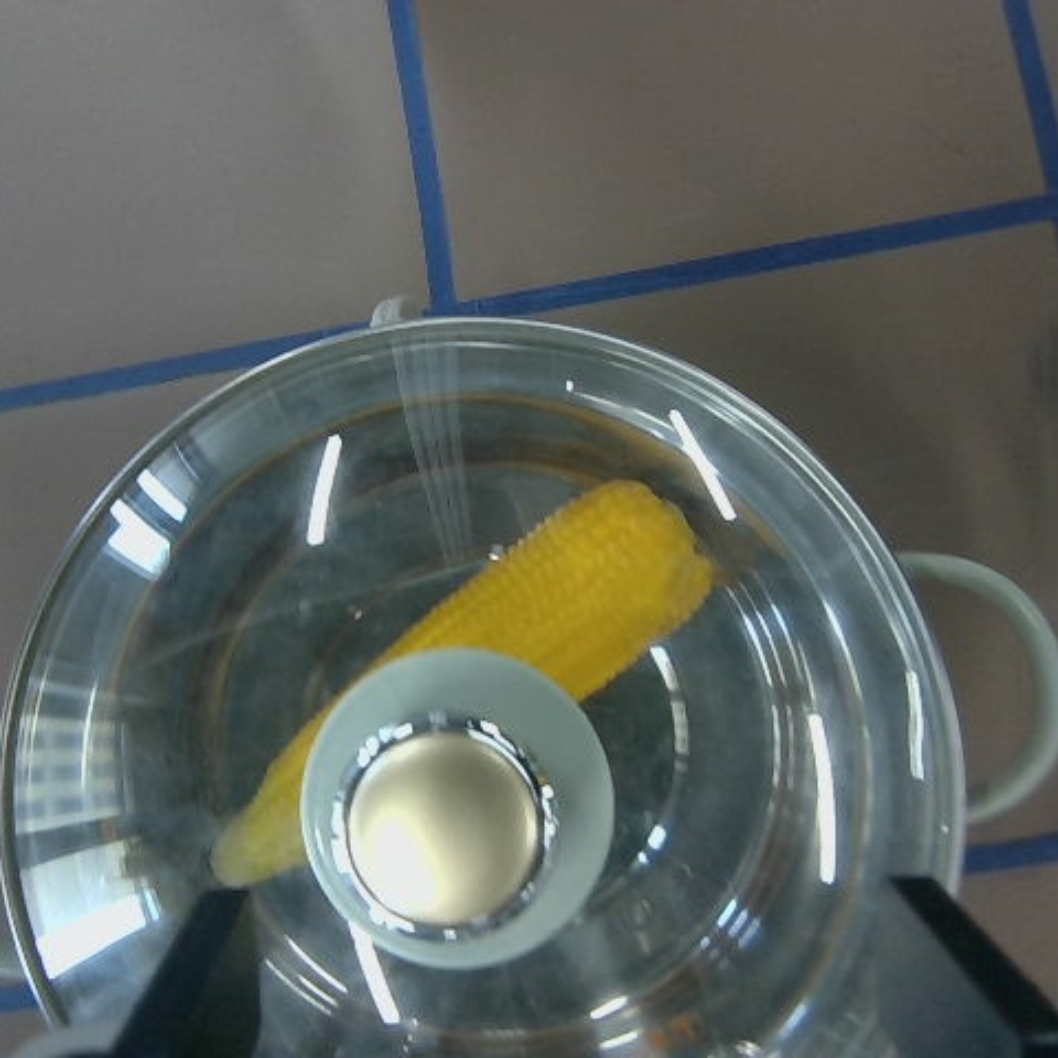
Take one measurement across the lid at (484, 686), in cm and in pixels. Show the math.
True size ≈ 23.7 cm
Opposite edges: (14, 683), (947, 690)
Size in pixels = √((947 − 14)² + (690 − 683)²) = 933 px
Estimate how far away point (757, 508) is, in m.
0.267
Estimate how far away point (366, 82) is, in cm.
41.6
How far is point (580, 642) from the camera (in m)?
0.294
